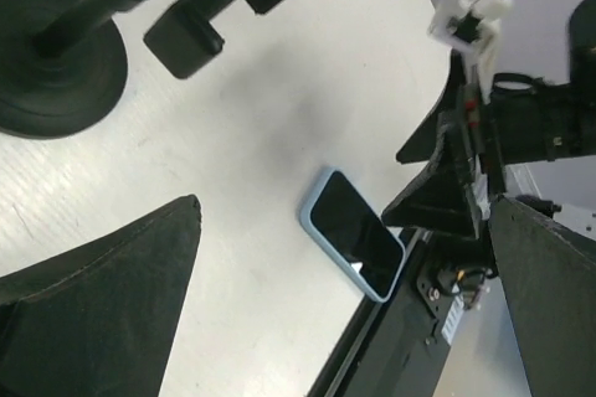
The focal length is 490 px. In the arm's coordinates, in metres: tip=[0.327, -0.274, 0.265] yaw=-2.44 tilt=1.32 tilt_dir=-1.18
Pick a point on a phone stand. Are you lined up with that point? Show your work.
Phone stand: pixel (36, 68)
Spot straight below the gripper: (45, 250)
Error right in the picture ≈ -0.030 m
Error up in the picture ≈ 0.108 m
Picture right, in the arm's axes = (cos(yaw), sin(yaw)) = (cos(-2.44), sin(-2.44)) = (-0.764, -0.645)
Picture up, in the arm's axes = (-sin(yaw), cos(yaw)) = (0.645, -0.764)
Move = error right * picture right + error up * picture up = -0.030 * (-0.764, -0.645) + 0.108 * (0.645, -0.764) = (0.093, -0.063) m
Target = tip + move = (0.327, -0.274) + (0.093, -0.063) = (0.420, -0.337) m
Length of the move = sqrt(0.093^2 + (-0.063)^2) = 0.112 m
Lined up (within 0.02 m)? 0.112 >= 0.02, so no
